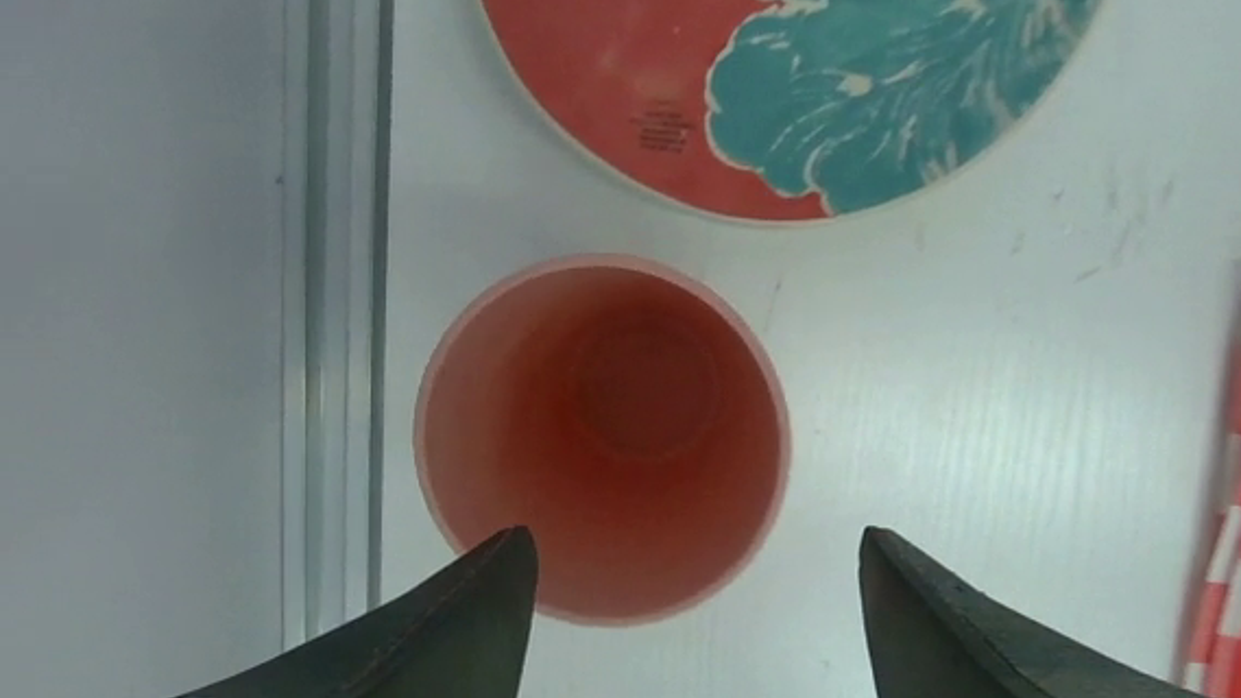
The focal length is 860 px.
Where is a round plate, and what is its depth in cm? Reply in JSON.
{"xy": [768, 66], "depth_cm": 28.7}
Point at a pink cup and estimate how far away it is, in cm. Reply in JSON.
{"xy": [603, 404], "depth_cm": 31.9}
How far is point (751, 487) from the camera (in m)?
0.227
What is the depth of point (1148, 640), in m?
0.331
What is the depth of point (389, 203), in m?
0.314
